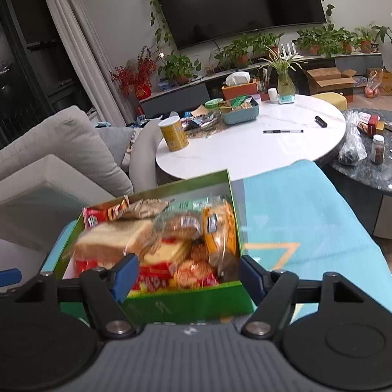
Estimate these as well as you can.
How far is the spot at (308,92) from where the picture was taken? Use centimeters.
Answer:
About 191.1 centimeters
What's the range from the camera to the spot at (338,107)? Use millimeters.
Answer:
About 1334 millimeters
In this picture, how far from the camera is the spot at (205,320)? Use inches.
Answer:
About 9.8 inches
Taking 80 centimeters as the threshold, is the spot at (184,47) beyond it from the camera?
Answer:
Yes
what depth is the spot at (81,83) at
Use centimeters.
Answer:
About 186.3 centimeters
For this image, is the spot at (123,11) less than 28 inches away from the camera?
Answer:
No
